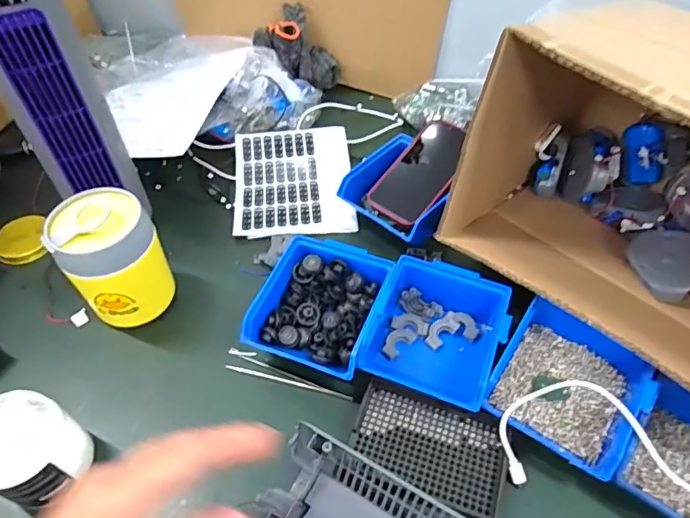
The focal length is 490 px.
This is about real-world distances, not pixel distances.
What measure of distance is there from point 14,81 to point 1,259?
0.250 metres

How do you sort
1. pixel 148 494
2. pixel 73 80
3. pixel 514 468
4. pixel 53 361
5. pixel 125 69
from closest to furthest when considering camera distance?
pixel 148 494 → pixel 514 468 → pixel 73 80 → pixel 53 361 → pixel 125 69

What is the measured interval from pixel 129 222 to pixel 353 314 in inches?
9.46

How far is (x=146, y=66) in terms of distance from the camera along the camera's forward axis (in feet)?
2.779

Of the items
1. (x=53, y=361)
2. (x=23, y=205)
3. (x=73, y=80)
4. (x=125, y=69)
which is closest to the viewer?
(x=73, y=80)

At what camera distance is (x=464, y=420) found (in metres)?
0.454

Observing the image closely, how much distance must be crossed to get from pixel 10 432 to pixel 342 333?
0.974ft

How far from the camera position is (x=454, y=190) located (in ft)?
1.597

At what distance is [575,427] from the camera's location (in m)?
0.447

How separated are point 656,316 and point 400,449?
0.278m

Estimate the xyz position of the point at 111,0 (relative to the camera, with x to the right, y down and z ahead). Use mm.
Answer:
(-576, -639, 1217)

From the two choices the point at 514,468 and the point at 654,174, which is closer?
the point at 514,468

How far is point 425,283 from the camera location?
532mm

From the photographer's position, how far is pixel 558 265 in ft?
1.702

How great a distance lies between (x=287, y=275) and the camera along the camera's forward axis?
1.737 feet

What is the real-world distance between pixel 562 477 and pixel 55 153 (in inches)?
22.93

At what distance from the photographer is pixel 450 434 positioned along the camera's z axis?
450 mm

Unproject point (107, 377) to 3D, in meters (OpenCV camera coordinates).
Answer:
(-0.259, 0.128, 0.536)

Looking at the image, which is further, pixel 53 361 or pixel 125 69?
pixel 125 69

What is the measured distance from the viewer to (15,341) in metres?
0.533

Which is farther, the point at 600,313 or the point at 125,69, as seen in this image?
the point at 125,69

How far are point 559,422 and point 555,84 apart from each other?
370 mm

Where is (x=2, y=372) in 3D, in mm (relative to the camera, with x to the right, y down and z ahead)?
(-353, 117, 508)
